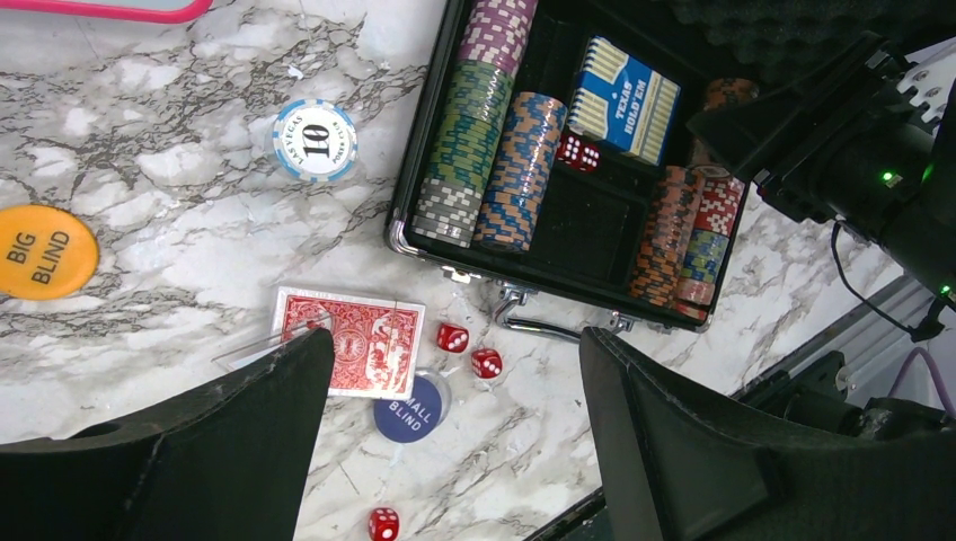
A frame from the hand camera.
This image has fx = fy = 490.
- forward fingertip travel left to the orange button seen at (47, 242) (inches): 4
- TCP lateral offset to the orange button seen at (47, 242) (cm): left 21
